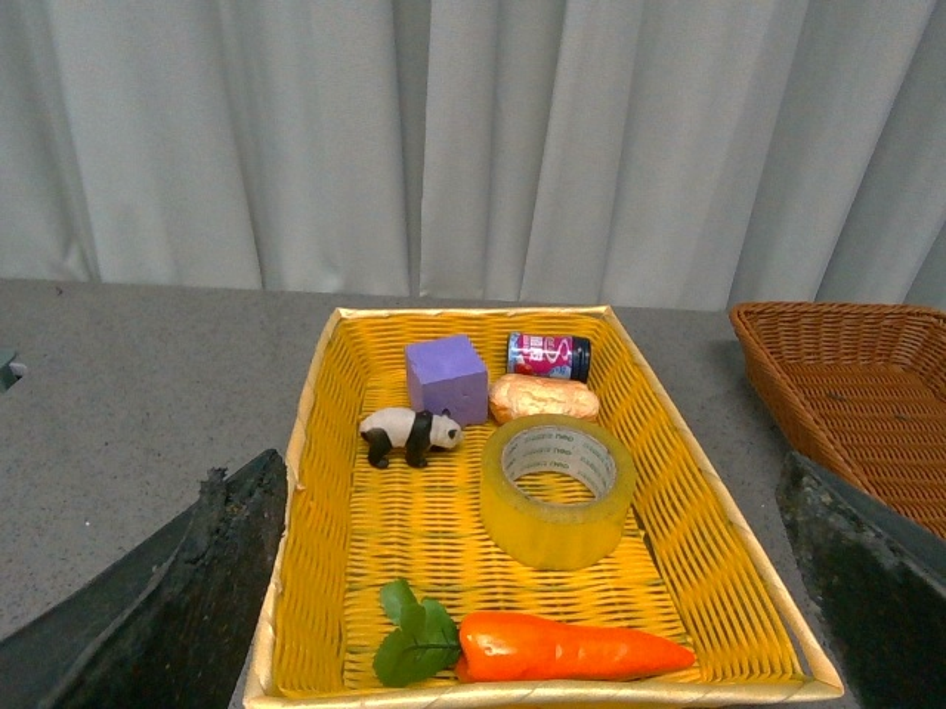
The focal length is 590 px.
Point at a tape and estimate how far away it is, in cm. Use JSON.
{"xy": [547, 535], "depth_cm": 38.5}
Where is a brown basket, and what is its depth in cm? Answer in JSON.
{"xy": [849, 375], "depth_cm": 61.7}
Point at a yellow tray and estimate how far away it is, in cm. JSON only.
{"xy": [688, 576], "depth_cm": 38.7}
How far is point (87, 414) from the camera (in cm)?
52.8
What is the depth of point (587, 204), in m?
0.67
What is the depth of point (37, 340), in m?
0.62
